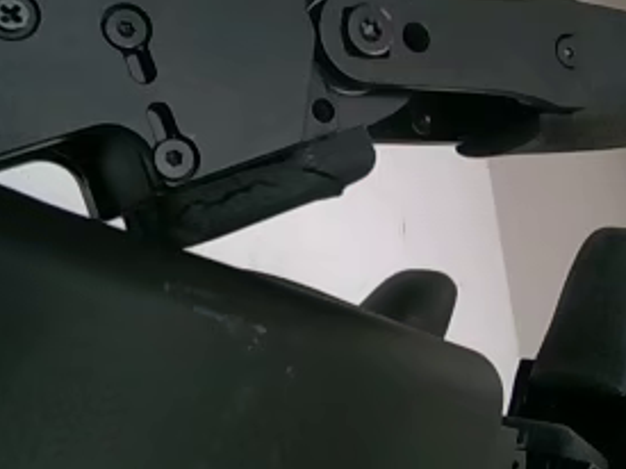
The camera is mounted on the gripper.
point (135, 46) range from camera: 8 centimeters
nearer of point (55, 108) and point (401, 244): point (55, 108)
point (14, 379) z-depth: 6 centimeters
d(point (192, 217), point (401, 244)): 39 centimeters
